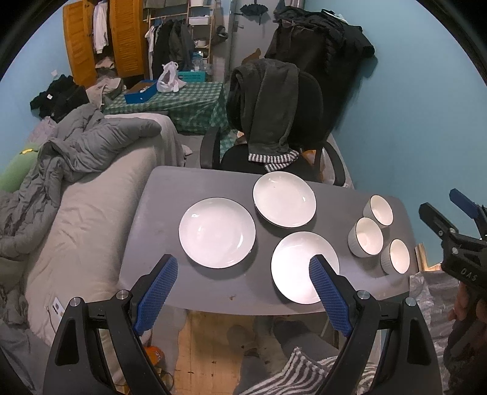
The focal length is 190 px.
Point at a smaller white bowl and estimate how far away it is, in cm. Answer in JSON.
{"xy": [394, 257], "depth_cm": 38.9}
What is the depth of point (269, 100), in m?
0.687
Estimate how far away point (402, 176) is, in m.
0.505
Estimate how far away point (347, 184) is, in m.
0.910
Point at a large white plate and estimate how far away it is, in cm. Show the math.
Position in the image: (285, 199)
Endpoints: (254, 184), (314, 214)
Size in the image = √((314 − 254)² + (214 − 184)²) = 67 px
Real size ≈ 16.8 cm
Distance = focal length × real size ÷ size in the image = 190 × 16.8 ÷ 67 = 47.6 cm
